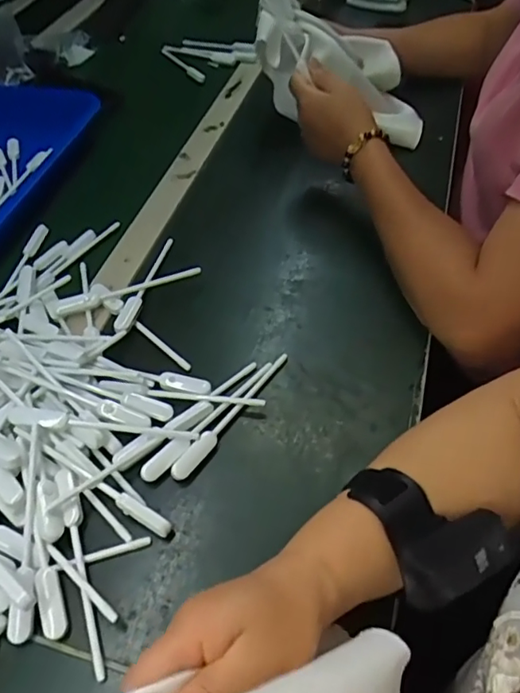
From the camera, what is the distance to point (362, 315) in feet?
1.709

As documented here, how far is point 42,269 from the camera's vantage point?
0.583 meters

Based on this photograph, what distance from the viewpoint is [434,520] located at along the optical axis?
1.040ft

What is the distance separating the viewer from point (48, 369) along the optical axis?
1.493 ft

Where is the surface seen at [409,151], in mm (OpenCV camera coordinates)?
(187, -244, 684)

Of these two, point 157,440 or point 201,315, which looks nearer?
point 157,440

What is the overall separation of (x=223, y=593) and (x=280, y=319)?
0.285 m

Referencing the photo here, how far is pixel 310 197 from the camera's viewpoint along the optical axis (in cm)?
66.6

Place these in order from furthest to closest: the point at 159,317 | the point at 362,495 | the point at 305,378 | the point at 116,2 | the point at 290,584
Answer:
the point at 116,2 → the point at 159,317 → the point at 305,378 → the point at 362,495 → the point at 290,584

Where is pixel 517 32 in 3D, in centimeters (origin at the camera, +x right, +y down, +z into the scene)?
(27.5, -33.5, 58.4)

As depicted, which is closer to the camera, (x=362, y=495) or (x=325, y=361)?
(x=362, y=495)

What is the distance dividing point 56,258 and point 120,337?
0.166 m

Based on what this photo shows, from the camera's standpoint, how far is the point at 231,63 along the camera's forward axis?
2.929 feet

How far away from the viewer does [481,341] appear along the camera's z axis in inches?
17.80

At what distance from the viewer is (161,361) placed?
487 millimetres

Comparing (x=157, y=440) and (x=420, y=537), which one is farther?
(x=157, y=440)

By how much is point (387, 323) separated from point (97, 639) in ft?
1.139

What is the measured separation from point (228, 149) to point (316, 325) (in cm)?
30.0

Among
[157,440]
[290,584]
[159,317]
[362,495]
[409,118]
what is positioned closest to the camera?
[290,584]

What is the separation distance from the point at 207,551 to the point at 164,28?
105.5 centimetres

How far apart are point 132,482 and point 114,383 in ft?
0.298

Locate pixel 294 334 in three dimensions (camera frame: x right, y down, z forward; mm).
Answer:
(32, -11, 505)

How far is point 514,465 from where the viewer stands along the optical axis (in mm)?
346
